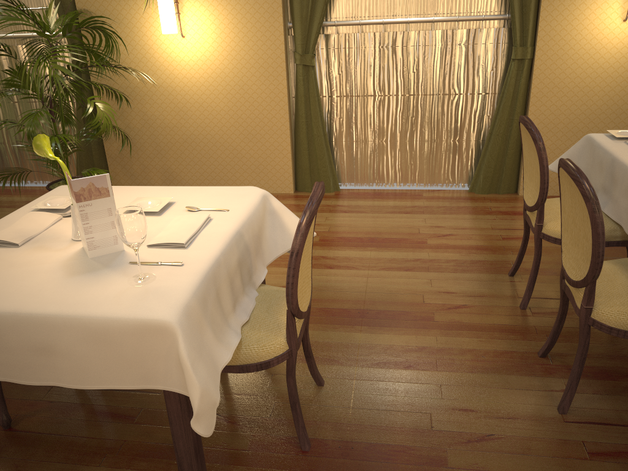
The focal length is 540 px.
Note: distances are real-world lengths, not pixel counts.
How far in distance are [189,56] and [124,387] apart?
3331 mm

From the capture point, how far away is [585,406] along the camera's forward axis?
7.03 feet

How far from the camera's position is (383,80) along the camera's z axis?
4.33 metres

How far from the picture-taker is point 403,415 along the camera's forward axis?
2139 mm

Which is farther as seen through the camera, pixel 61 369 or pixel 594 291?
pixel 594 291

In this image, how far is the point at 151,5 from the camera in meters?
4.19

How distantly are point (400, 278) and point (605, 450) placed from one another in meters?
1.44

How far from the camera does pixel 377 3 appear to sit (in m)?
4.16

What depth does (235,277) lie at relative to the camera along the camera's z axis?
6.33 ft

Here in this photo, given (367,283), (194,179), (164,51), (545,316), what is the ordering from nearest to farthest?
(545,316) → (367,283) → (164,51) → (194,179)

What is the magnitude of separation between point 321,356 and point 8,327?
4.47 feet

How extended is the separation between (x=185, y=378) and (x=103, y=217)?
2.17 feet

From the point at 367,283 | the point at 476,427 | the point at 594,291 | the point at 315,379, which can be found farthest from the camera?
the point at 367,283

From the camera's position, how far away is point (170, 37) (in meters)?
4.26

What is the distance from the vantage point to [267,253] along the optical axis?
2.31 m

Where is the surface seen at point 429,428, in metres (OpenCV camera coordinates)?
(0.44, 0.74, 2.07)

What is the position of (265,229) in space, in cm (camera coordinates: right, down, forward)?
(-21, -3, 233)

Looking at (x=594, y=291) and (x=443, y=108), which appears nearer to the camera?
(x=594, y=291)

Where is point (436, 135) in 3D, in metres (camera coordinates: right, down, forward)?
(1.00, -0.81, 4.44)

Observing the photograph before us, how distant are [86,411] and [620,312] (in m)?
2.09

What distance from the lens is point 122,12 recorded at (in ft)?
13.9

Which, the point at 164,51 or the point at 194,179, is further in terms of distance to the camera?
the point at 194,179

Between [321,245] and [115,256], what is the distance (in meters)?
1.95
